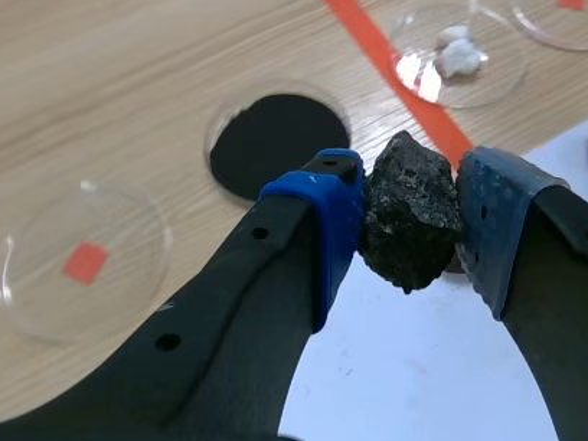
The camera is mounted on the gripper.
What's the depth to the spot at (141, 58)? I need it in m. It's roughly 0.388 meters from the lens.
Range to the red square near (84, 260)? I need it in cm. It's roughly 32.8 centimeters from the lens.
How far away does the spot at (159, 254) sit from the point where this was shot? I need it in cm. That's 32.4 centimeters.
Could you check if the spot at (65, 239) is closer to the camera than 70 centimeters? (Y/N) Y
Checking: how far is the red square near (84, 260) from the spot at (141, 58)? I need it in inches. They're about 5.7 inches apart.
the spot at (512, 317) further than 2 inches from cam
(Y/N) Y
